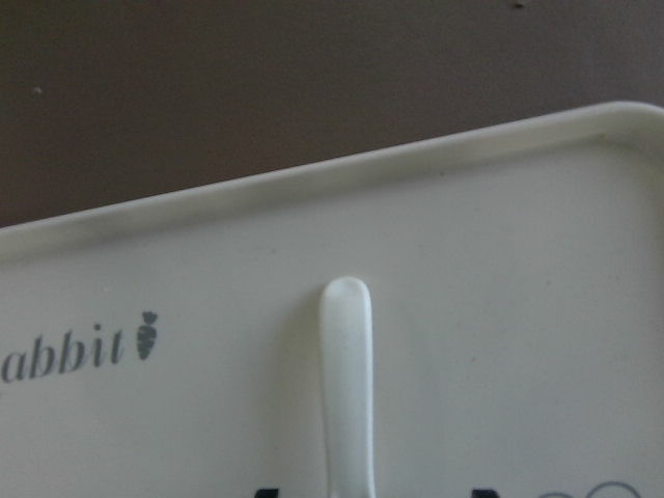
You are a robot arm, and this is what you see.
Question: How far into the scene is the spot at pixel column 187, row 464, counting from the camera, in centimeters? Write numbers in words.
Answer: seventeen centimetres

Question: How far into the scene is the spot at pixel column 524, row 191, counting from the camera, in centimeters? Write numbers in words.
Answer: sixteen centimetres

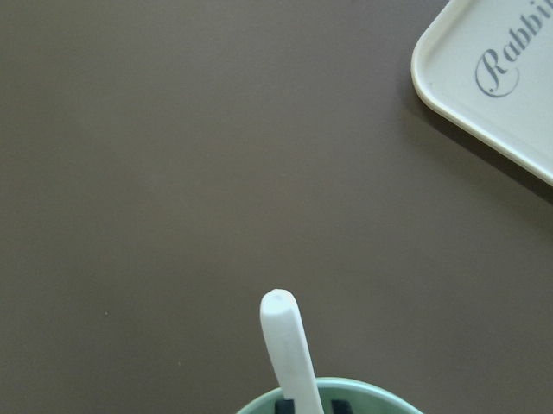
Question: How far into the scene is the spot at pixel column 89, row 134, counting from the camera, in centimeters? Write numbers in words.
Answer: thirty centimetres

Question: How far into the scene is the spot at pixel column 387, row 389, counting from the camera, in centimeters? Write numbers in words.
Answer: twenty-three centimetres

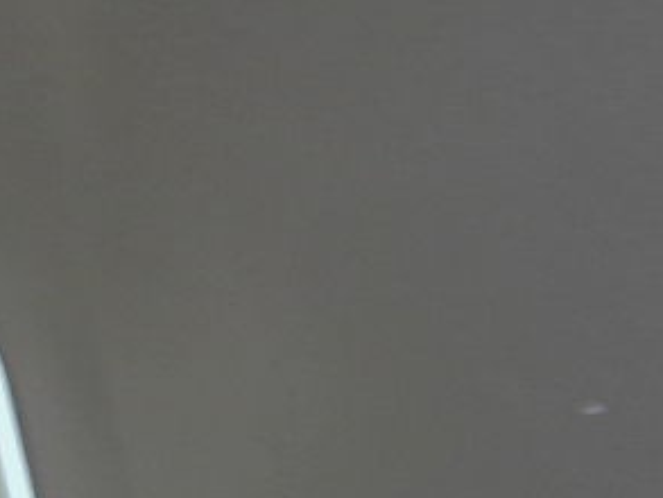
Question: How far into the scene is the spot at pixel column 451, row 399, counting from the camera, in centimeters? Write numbers in words.
Answer: twenty-three centimetres

Question: How far into the scene is the spot at pixel column 591, row 342, counting from the camera, in centimeters? Write numbers in words.
Answer: twenty-two centimetres

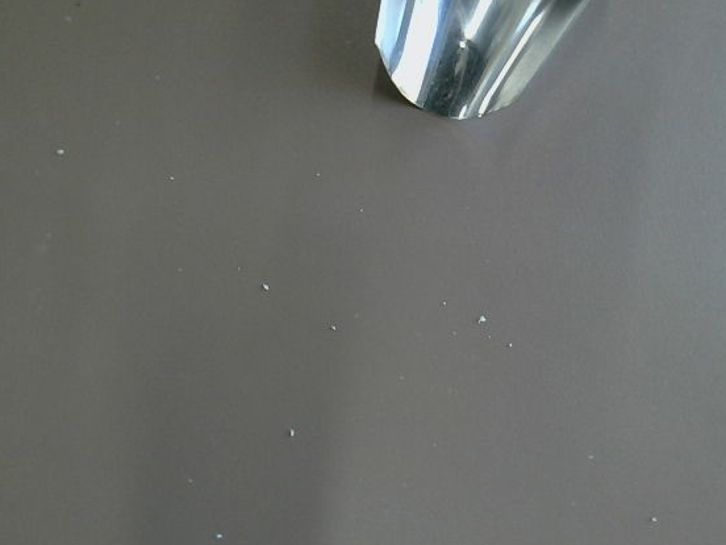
Question: How far into the scene is the spot at pixel column 80, row 478, counting from the camera, in centimeters? Write numbers in words.
Answer: thirty centimetres

Question: How far into the scene is the spot at pixel column 326, row 354, counting from the camera, in centimeters? Write numbers in words.
Answer: twenty-nine centimetres

